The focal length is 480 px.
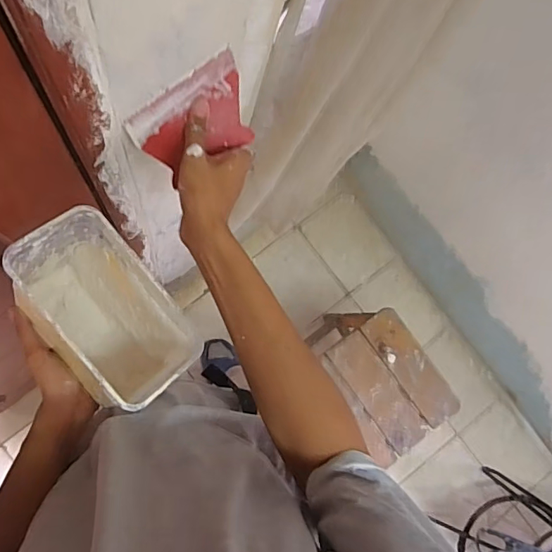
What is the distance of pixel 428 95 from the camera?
121.4 cm

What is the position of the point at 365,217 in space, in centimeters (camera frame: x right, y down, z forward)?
(29.7, -19.5, 173.7)

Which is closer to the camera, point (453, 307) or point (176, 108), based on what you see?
point (176, 108)

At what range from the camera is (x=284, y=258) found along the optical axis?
1.666 meters

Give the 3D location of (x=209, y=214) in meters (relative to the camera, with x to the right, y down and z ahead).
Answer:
(-0.067, -0.058, 0.466)

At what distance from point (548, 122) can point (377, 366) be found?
60.7 centimetres

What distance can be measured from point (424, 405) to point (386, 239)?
27.88 inches

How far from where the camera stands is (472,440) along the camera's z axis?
176.6 centimetres

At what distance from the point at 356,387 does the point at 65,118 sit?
0.918 metres

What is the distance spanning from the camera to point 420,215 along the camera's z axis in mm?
1535

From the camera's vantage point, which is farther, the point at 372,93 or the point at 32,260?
the point at 372,93

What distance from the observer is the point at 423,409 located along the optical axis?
3.831 feet

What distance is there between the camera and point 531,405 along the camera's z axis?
1.709m

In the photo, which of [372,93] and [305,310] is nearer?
[372,93]

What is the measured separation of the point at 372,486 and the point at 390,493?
15 mm

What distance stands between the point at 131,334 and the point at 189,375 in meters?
0.199

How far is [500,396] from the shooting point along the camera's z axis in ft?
5.821

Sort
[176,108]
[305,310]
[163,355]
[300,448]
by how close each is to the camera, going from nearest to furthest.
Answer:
[300,448] < [176,108] < [163,355] < [305,310]

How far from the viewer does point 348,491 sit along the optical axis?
0.388 metres

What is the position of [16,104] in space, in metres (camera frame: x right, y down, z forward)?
(-0.189, -0.123, 0.338)

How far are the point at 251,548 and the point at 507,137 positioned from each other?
3.451ft

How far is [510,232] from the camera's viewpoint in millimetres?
1305

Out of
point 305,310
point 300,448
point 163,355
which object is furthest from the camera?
point 305,310
